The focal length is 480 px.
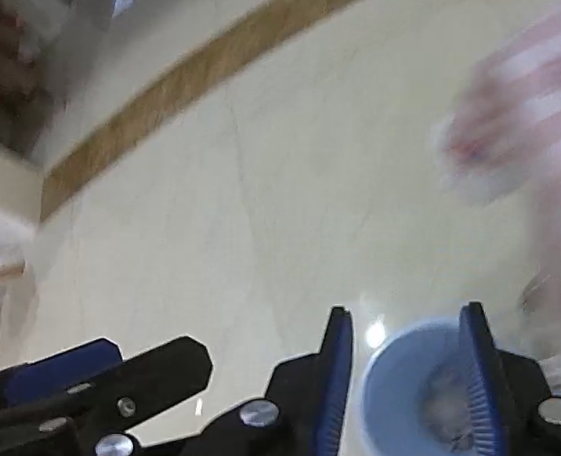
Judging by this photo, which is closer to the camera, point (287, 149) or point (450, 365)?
point (450, 365)

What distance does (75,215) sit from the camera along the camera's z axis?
1696mm

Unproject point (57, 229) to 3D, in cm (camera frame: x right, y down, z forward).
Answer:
(-88.0, 1.9, 174.4)

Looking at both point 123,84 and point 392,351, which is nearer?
point 392,351

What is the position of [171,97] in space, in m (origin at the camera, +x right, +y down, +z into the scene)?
(-0.389, -0.436, 1.600)

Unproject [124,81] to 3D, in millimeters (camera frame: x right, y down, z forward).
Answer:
(-665, -579, 1859)

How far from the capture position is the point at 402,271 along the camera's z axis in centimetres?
93.3

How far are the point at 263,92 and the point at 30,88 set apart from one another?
139.8 centimetres

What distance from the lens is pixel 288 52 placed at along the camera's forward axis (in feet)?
4.453

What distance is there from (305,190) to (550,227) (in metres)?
0.953

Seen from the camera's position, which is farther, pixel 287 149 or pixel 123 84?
pixel 123 84

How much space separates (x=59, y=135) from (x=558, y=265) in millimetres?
2226

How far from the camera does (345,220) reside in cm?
104.5

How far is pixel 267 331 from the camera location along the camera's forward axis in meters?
1.059

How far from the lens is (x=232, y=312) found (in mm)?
1130

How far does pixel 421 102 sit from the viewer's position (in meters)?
1.046

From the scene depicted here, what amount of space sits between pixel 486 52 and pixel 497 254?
49.8cm

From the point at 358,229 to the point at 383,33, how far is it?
21.90 inches

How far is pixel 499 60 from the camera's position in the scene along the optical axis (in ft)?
0.665

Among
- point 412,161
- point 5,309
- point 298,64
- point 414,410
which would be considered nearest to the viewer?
point 414,410

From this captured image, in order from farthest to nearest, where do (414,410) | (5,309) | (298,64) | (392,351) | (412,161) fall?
(5,309)
(298,64)
(412,161)
(414,410)
(392,351)

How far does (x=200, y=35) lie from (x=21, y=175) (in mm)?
986

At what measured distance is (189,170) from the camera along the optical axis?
139.3 cm
